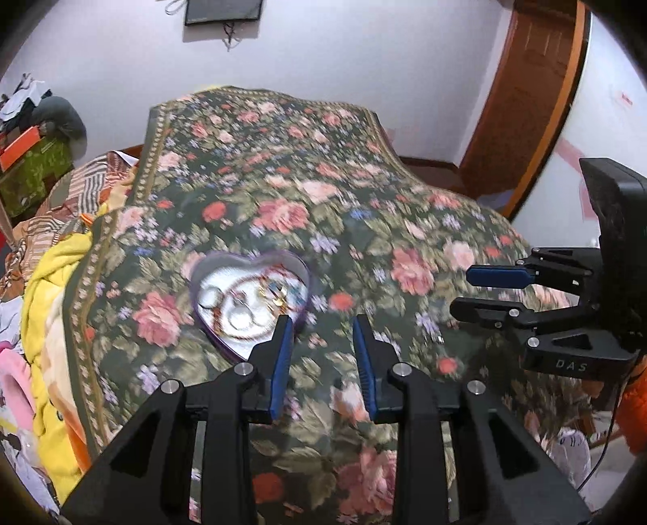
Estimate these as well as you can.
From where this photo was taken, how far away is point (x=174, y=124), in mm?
approx. 457 millimetres
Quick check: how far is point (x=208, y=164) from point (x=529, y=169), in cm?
approx. 138.2 centimetres
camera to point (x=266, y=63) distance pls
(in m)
approx. 1.036 metres
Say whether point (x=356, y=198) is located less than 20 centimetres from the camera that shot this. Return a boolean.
false
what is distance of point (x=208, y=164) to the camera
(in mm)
approx. 470 millimetres
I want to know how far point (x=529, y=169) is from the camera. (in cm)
approx. 87.7 centimetres
